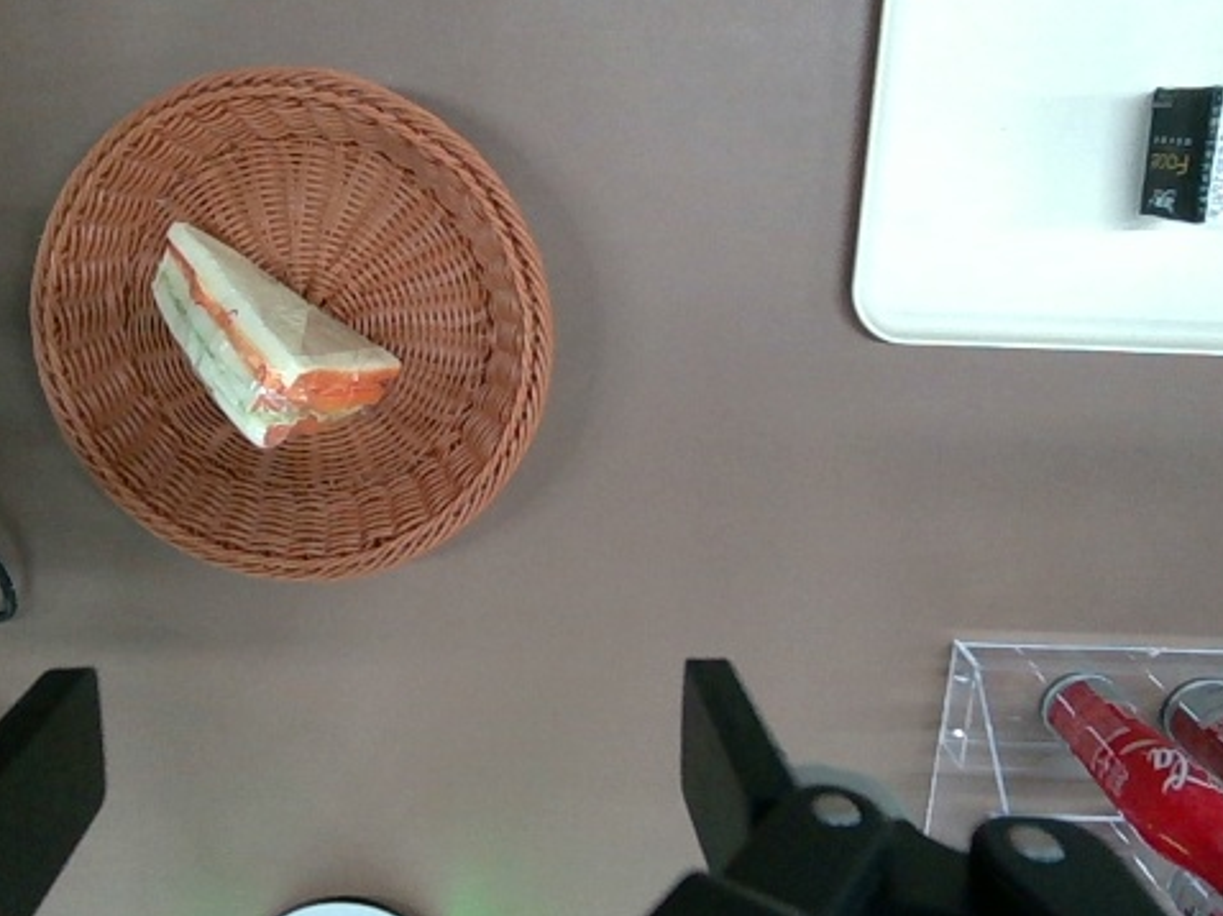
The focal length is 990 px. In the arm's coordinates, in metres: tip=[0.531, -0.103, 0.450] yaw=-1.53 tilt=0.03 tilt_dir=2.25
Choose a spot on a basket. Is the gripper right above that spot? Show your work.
Basket: pixel (443, 205)
Spot straight below the gripper: (522, 309)
Gap right in the picture ≈ -0.046 m
Gap up in the picture ≈ 0.055 m
Picture right, in the arm's axes = (cos(yaw), sin(yaw)) = (cos(-1.53), sin(-1.53)) = (0.041, -0.999)
Picture up, in the arm's axes = (-sin(yaw), cos(yaw)) = (0.999, 0.041)
Move = gap right × picture right + gap up × picture up = -0.046 × (0.041, -0.999) + 0.055 × (0.999, 0.041) = (0.053, 0.048) m
Goal = tip + move = (0.531, -0.103) + (0.053, 0.048) = (0.584, -0.055) m
Distance to move = √(0.053² + 0.048²) = 0.072 m
Lined up (within 0.02 m)? 0.072 ≥ 0.02, so no
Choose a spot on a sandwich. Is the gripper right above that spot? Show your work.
Sandwich: pixel (267, 339)
Spot straight below the gripper: (522, 309)
Gap right in the picture ≈ -0.125 m
Gap up in the picture ≈ -0.006 m
Picture right, in the arm's axes = (cos(yaw), sin(yaw)) = (cos(-1.53), sin(-1.53)) = (0.041, -0.999)
Picture up, in the arm's axes = (-sin(yaw), cos(yaw)) = (0.999, 0.041)
Move = gap right × picture right + gap up × picture up = -0.125 × (0.041, -0.999) + (-0.006) × (0.999, 0.041) = (-0.011, 0.125) m
Goal = tip + move = (0.531, -0.103) + (-0.011, 0.125) = (0.520, 0.022) m
Distance to move = √((-0.011)² + 0.125²) = 0.125 m
Lined up (within 0.02 m)? 0.125 ≥ 0.02, so no
